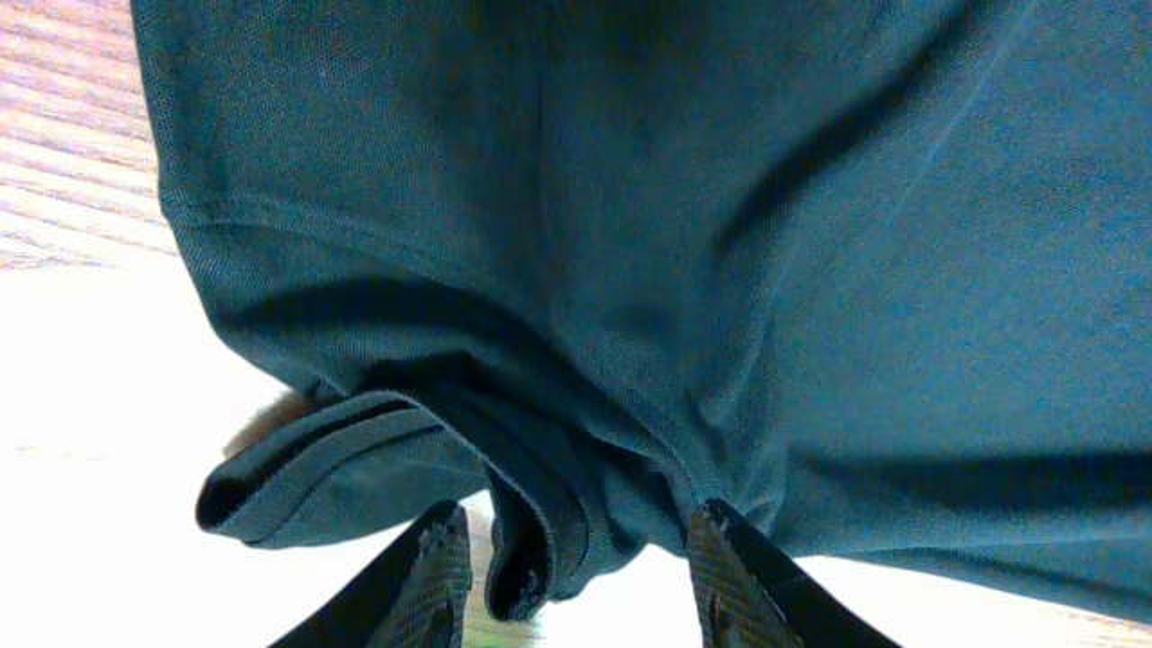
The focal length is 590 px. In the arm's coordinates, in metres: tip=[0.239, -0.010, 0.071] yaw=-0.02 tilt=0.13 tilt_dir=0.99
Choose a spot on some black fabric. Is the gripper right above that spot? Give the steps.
Black fabric: at (717, 245)
Going straight down, the gripper lands at: (558, 345)
Offset right in the image ≈ 0.045 m
Offset up in the image ≈ 0.029 m
Image right, in the arm's axes = (cos(yaw), sin(yaw)) = (cos(-0.02), sin(-0.02)) = (1.000, -0.020)
Image up, in the arm's axes = (-sin(yaw), cos(yaw)) = (0.020, 1.000)
Move = offset right × image right + offset up × image up = 0.045 × (1.000, -0.020) + 0.029 × (0.020, 1.000) = (0.046, 0.028) m
Target = tip + move = (0.239, -0.010) + (0.046, 0.028) = (0.285, 0.018) m
Length of the move = √(0.046² + 0.028²) = 0.054 m
Lined up (within 0.02 m)? 0.054 ≥ 0.02, so no
